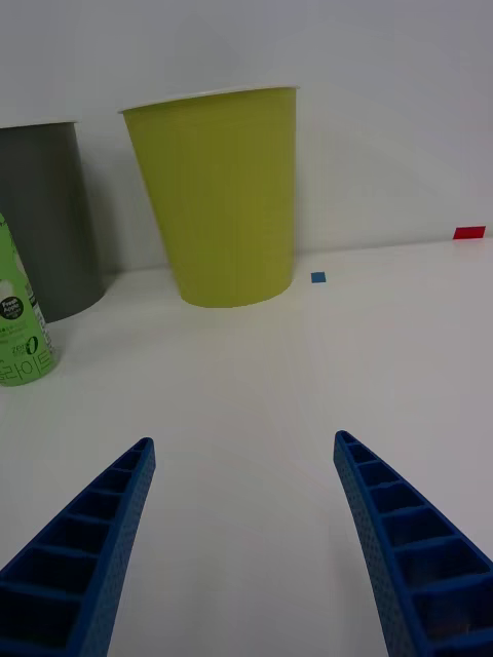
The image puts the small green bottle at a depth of 14.6 inches.
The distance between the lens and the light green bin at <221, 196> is 16.7 inches.
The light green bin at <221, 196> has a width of 6.7 inches.
